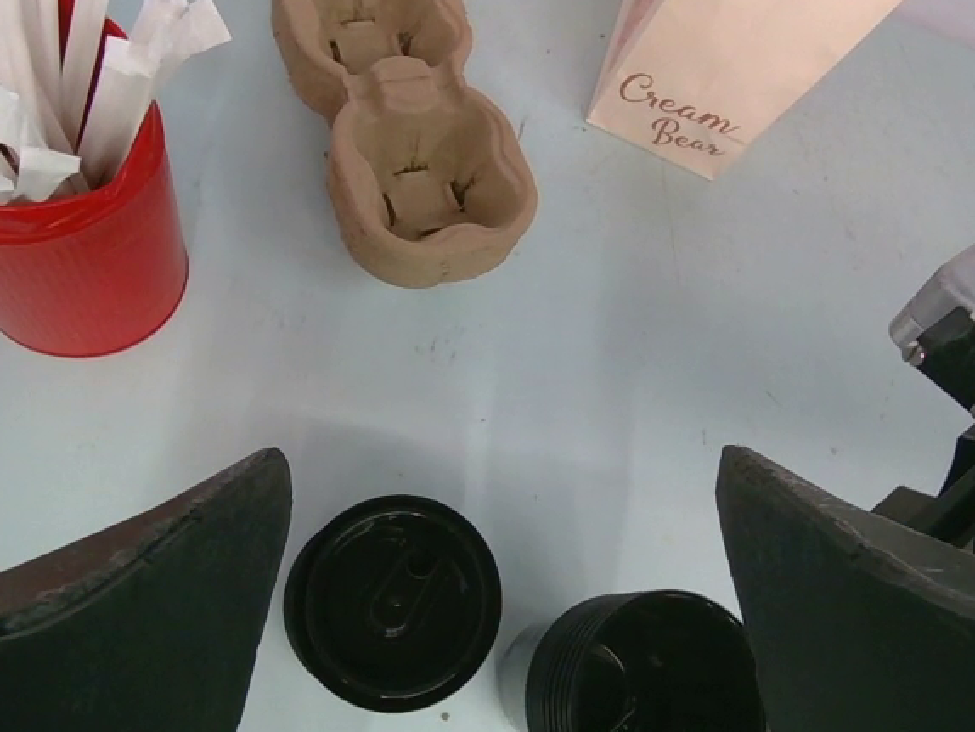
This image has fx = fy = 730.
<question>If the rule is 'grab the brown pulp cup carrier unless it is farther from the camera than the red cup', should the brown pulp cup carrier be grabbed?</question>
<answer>No</answer>
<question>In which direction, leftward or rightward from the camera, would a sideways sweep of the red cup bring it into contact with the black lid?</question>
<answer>Rightward</answer>
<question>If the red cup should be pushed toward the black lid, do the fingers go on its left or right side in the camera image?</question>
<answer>Left</answer>
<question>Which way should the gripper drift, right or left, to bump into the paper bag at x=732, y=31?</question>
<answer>Right</answer>
